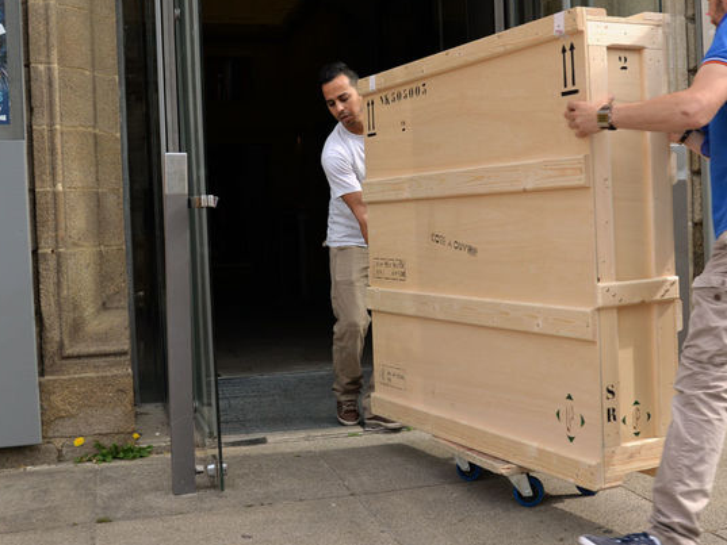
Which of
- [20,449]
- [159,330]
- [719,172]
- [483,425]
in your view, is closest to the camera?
[719,172]

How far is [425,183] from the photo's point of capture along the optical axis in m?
4.78

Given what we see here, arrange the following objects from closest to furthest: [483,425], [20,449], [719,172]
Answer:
[719,172]
[483,425]
[20,449]

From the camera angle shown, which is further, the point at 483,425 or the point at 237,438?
the point at 237,438

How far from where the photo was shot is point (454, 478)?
497cm

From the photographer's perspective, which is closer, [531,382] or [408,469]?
[531,382]

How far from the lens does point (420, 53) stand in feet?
36.0

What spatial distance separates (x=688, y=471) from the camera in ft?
11.4

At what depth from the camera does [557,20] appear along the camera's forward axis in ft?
12.4

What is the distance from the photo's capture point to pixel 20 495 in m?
5.01

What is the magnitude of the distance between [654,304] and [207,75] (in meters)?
15.5

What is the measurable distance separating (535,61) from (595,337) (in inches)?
39.8

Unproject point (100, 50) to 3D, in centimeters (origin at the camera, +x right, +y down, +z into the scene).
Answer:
(-133, -113, 587)

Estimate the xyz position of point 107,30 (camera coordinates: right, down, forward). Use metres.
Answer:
(-1.30, -1.24, 5.88)

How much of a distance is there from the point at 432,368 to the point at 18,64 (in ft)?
7.92

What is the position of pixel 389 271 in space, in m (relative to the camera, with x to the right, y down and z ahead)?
(0.12, -0.01, 5.26)

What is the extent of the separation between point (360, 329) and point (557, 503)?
188cm

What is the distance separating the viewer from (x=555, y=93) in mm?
3882

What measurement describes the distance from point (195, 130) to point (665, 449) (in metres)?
2.49

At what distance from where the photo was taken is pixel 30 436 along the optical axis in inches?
213

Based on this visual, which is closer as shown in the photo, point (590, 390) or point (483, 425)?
point (590, 390)

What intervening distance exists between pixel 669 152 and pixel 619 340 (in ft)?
2.24

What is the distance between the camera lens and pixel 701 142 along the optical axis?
393 cm
